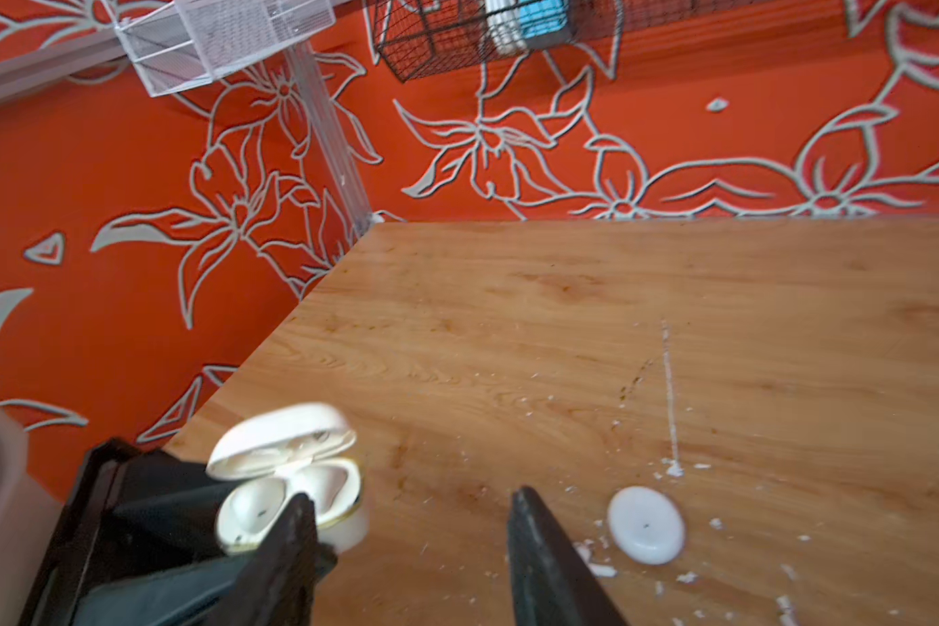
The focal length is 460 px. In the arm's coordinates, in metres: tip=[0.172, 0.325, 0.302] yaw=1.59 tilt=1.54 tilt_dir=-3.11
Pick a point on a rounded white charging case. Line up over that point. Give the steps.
Rounded white charging case: at (277, 449)
Where the gripper would land: below the picture
Error right in the picture: about -0.061 m
Error up in the picture: about 0.053 m
Picture right, in the arm's axes = (cos(yaw), sin(yaw)) = (cos(1.59), sin(1.59)) = (-0.019, 1.000)
Picture up, in the arm's axes = (-sin(yaw), cos(yaw)) = (-1.000, -0.019)
Move = error right * picture right + error up * picture up = -0.061 * (-0.019, 1.000) + 0.053 * (-1.000, -0.019) = (-0.052, -0.062) m
New position = tip + move = (0.172, 0.325) + (-0.052, -0.062) = (0.120, 0.263) m
Distance to move = sqrt((-0.052)^2 + (-0.062)^2) = 0.081 m
Already lined up (within 0.02 m)? 0.081 >= 0.02, so no
